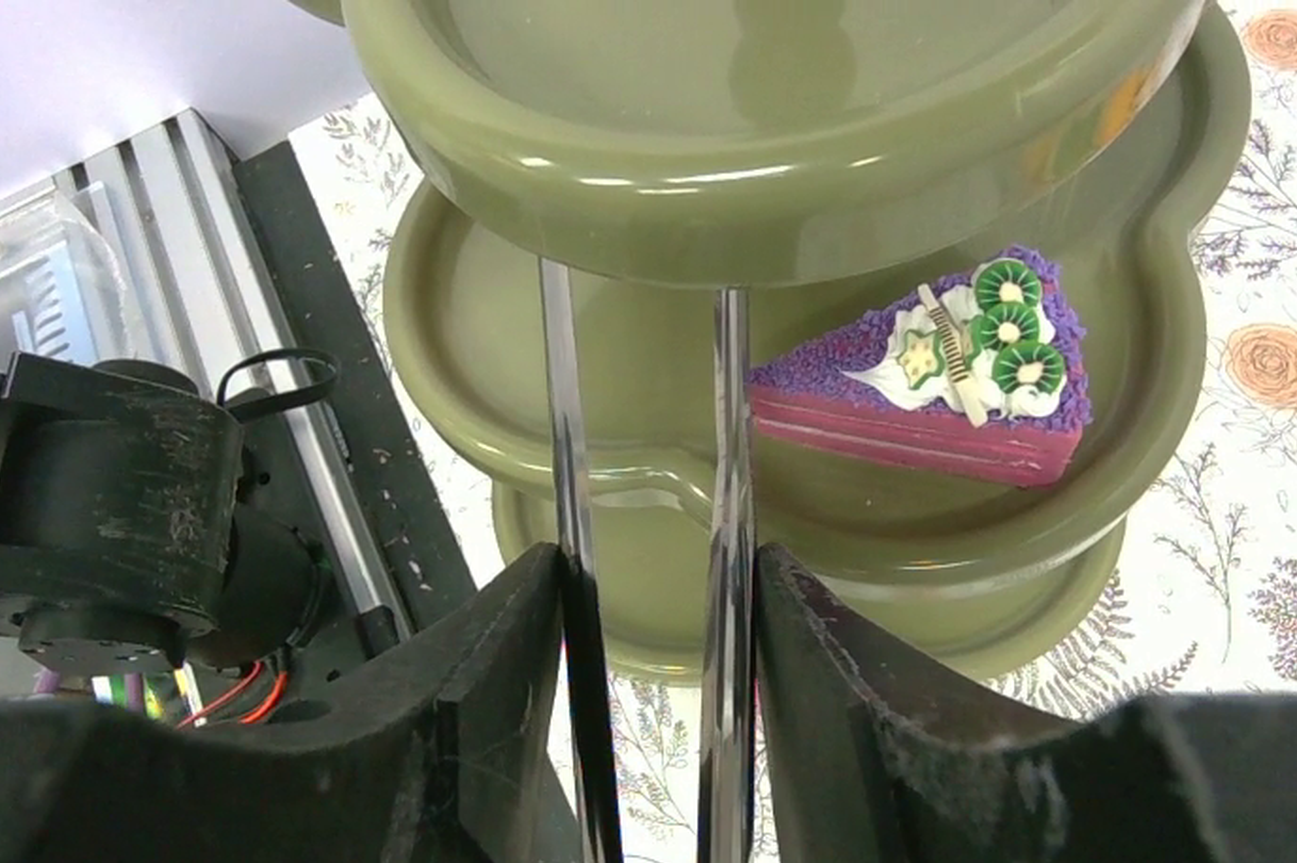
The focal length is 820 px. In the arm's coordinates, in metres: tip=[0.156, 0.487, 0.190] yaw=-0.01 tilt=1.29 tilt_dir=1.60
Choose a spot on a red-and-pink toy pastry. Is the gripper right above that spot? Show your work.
Red-and-pink toy pastry: at (937, 387)
Where the gripper would land: (727, 695)
Error right in the picture ≈ 0.057 m
Error up in the picture ≈ 0.038 m
Picture right, in the arm's axes = (cos(yaw), sin(yaw)) = (cos(-0.01), sin(-0.01)) = (1.000, -0.010)
Picture up, in the arm's axes = (-sin(yaw), cos(yaw)) = (0.010, 1.000)
Move = error right × picture right + error up × picture up = 0.057 × (1.000, -0.010) + 0.038 × (0.010, 1.000) = (0.057, 0.037) m
Target = tip + move = (0.156, 0.487) + (0.057, 0.037) = (0.213, 0.524) m
Length of the move = √(0.057² + 0.037²) = 0.068 m
Lined up (within 0.02 m)? 0.068 ≥ 0.02, so no
